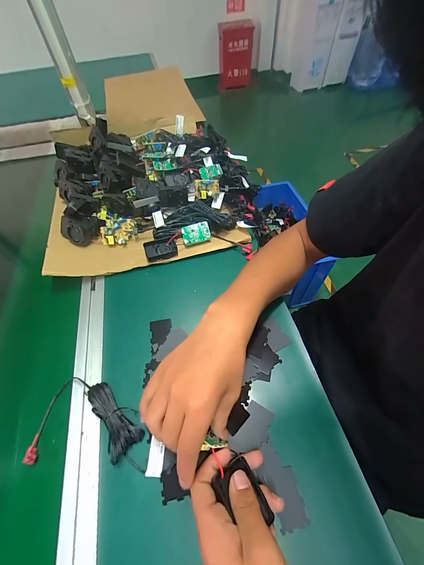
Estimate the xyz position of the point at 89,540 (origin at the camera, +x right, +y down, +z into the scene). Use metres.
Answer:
(-0.130, 0.272, 0.261)

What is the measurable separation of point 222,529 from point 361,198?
355 millimetres

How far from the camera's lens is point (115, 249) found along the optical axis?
0.49 m

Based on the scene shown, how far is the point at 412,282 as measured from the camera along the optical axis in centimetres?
25.9

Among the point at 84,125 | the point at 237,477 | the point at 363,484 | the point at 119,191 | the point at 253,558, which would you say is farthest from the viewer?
the point at 84,125

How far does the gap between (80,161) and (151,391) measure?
54.3 centimetres

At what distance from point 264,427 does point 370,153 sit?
2307mm

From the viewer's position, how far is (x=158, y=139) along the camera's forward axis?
0.60 m

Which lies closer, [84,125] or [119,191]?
[119,191]

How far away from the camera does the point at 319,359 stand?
45.2 cm

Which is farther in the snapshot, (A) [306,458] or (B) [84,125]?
(B) [84,125]

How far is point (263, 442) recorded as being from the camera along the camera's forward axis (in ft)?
0.99

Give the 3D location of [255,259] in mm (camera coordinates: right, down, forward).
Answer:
(69, -36, 389)

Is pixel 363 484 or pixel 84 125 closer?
pixel 363 484

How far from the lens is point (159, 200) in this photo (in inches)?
19.94

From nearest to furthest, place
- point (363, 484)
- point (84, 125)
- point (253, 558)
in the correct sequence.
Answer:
point (253, 558) < point (363, 484) < point (84, 125)

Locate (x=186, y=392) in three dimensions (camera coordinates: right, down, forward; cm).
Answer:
(-2.5, 10.7, 24.2)

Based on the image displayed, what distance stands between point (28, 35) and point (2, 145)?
1.255 ft

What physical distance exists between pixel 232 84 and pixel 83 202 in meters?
2.47

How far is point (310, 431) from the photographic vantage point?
310mm

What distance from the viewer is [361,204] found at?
0.938 ft

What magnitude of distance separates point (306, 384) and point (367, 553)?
16.2cm

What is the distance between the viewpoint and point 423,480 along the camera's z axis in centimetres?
29.9
